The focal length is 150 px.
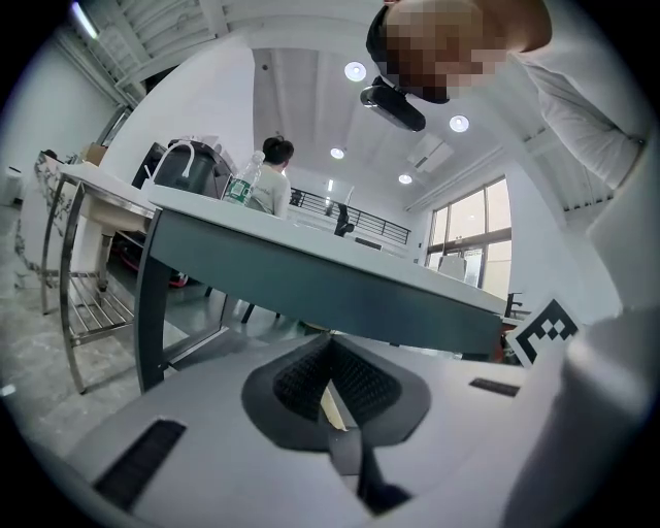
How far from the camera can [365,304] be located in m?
0.185

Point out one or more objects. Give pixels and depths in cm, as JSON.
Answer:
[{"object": "green label", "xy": [242, 187], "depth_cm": 33.3}]

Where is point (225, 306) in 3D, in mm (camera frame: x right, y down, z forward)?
(-361, 157, 466)

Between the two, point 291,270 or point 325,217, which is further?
point 325,217

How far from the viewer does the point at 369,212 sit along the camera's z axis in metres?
6.463

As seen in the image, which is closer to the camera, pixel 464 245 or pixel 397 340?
pixel 397 340

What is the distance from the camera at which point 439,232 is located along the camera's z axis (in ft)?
17.042

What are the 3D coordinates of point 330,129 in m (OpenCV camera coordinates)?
(0.007, -4.554, 4.423)

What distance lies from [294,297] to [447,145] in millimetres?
6042

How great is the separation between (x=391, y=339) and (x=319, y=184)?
275.60 inches

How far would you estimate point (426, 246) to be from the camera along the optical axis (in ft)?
18.252

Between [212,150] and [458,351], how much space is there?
153.2 centimetres

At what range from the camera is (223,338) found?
419mm

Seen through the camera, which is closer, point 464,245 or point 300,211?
point 464,245

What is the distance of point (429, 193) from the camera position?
5.117 metres

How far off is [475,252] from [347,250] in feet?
17.926

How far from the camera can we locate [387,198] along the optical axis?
6.551m

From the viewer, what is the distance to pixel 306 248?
0.575 ft
